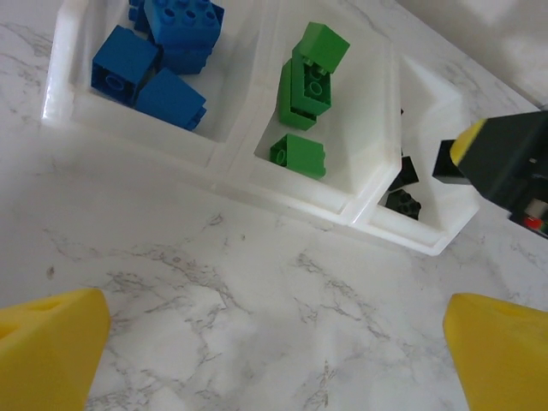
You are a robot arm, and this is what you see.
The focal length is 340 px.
Give the lateral move that would center the gripper on the green brick @ column 295, row 153.
right by 15 mm
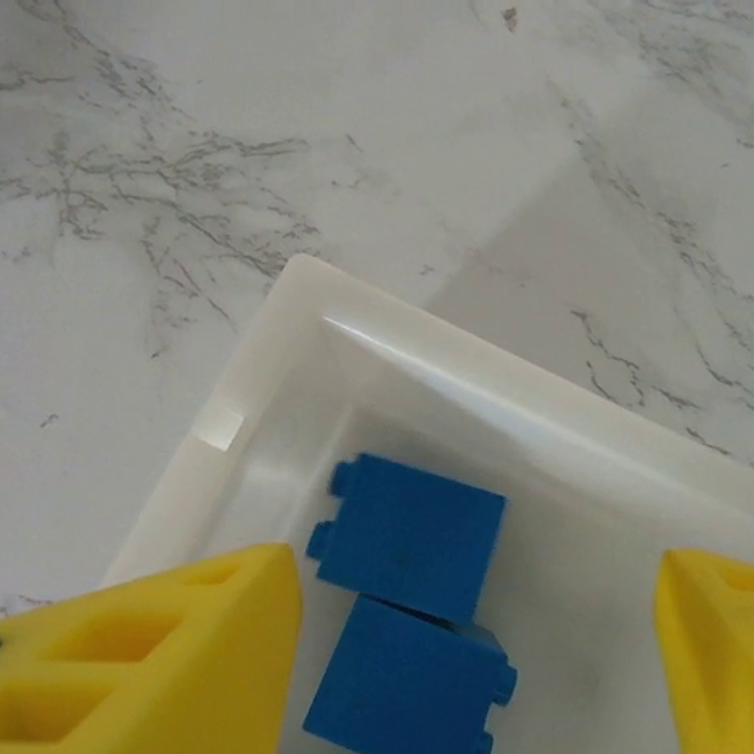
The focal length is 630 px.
Give the lateral move that would center the gripper on the blue brick @ column 412, row 684.
left by 15 mm
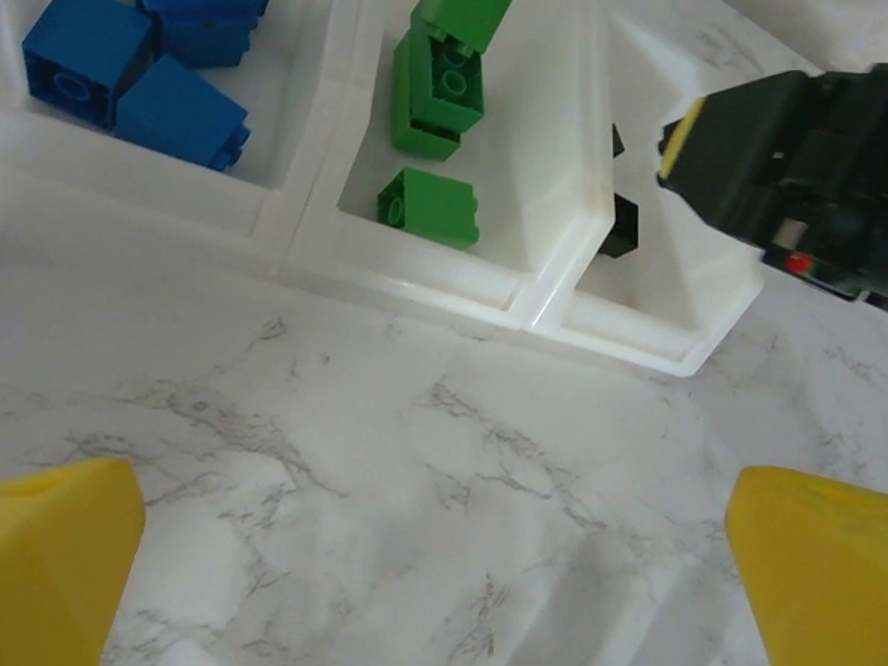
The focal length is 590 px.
Give the lateral move that would center the gripper on the green lego @ column 428, row 205.
left by 5 mm
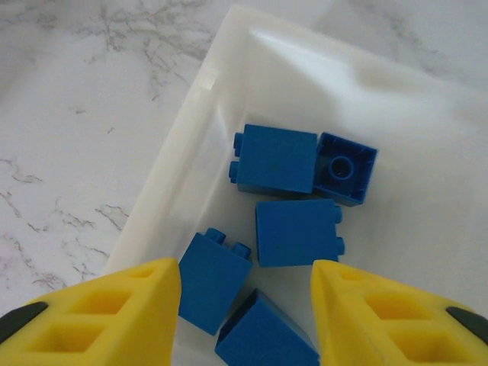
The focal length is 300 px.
Give the lateral move that would center the gripper on the blue brick @ column 214, row 270.
left by 15 mm
